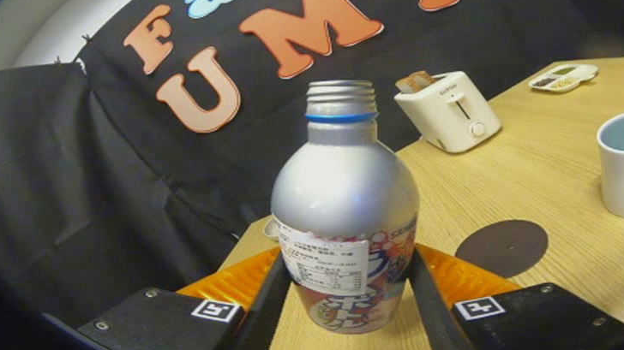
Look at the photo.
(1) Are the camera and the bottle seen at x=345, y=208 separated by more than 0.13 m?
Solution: No.
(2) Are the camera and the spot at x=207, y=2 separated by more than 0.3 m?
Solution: Yes.
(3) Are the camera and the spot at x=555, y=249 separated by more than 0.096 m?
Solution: Yes.
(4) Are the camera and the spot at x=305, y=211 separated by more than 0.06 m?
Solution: Yes.
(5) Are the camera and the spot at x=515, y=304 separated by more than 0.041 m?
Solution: Yes.
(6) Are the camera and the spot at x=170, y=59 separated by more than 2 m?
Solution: No.
